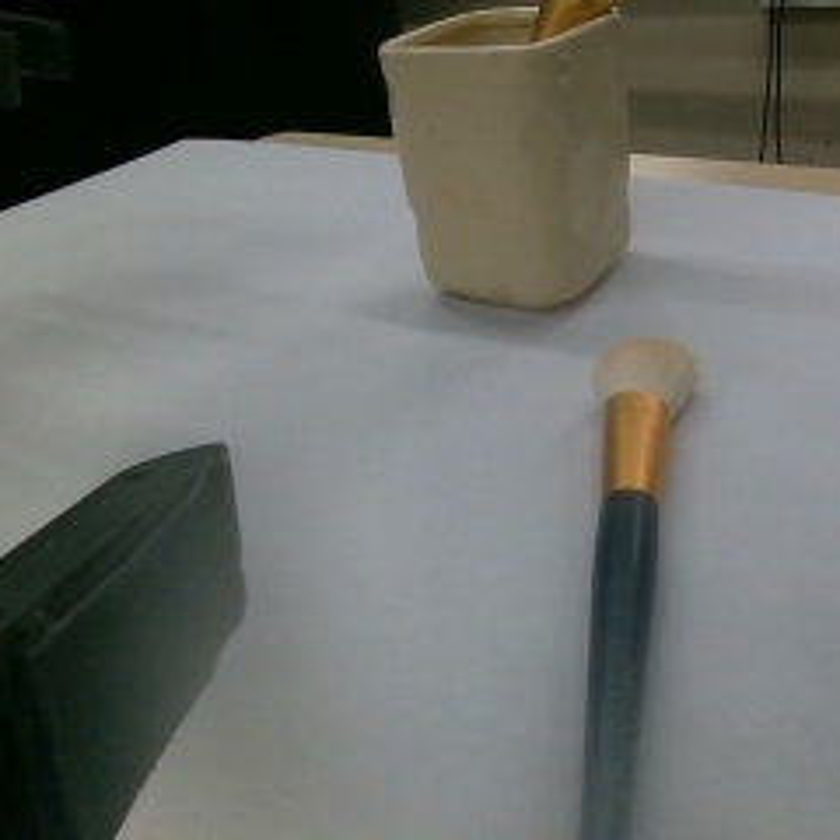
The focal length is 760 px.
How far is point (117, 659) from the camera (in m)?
0.064
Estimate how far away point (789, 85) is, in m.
1.382
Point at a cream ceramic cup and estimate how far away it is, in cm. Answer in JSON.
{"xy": [505, 103], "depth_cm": 27.8}
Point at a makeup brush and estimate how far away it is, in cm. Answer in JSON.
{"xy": [645, 372], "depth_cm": 25.5}
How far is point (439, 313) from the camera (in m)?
0.345
